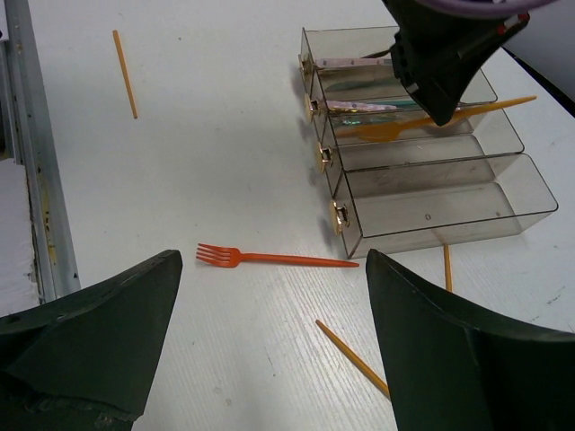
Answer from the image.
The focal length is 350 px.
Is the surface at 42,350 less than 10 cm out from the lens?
yes

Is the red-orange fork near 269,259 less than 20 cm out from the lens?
no

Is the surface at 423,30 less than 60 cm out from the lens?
yes

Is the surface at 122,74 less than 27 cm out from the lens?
no

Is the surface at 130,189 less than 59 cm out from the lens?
yes

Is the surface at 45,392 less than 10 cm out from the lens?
yes

